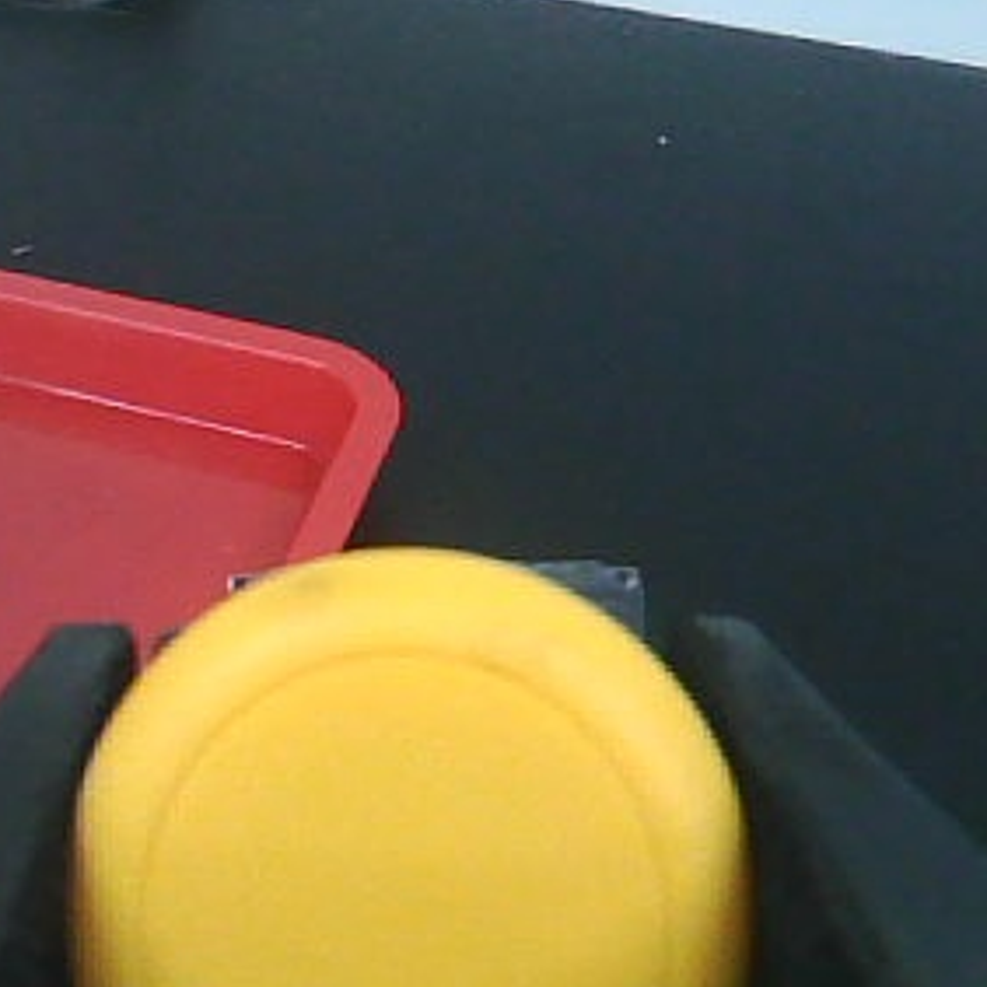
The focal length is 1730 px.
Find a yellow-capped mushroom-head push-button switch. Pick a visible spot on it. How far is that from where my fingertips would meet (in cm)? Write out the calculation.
Where the fingertips would meet: pixel (398, 751), depth ≈ 12.0 cm
Yellow-capped mushroom-head push-button switch: pixel (407, 918), depth ≈ 8.6 cm
Forward = object depth − fingertip depth = 8.6 − 12.0 = -3.4 cm
Right of the fingertips ≈ 0.0 cm
Down from the fingertips ≈ 0.0 cm
Total distance = √(forward² + right² + down²) = √((-3.4)² + 0.0² + 0.0²) = 3.4 cm
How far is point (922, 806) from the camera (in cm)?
8.9
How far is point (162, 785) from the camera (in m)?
0.090
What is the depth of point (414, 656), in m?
0.092
